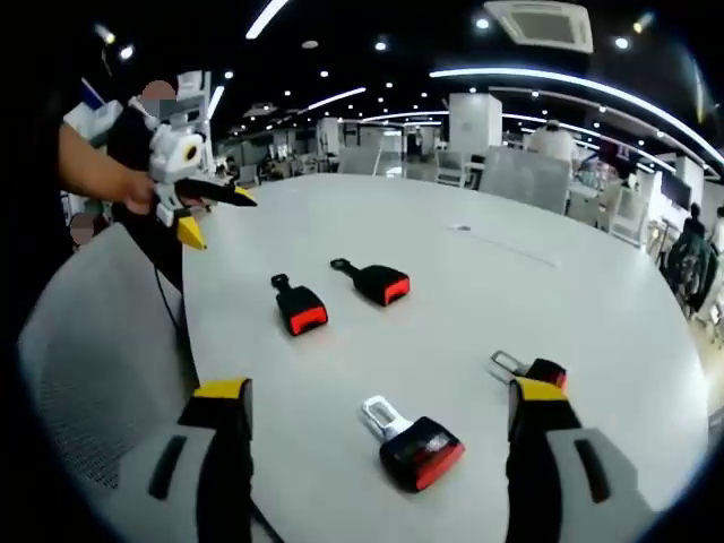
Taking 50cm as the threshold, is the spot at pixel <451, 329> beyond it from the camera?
no

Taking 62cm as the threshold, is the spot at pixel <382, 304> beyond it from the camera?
no

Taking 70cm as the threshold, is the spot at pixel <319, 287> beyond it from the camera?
no

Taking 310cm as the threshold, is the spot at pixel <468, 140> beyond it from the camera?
yes

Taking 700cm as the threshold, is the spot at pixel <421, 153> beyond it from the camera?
no

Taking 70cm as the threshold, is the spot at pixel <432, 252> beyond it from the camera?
no

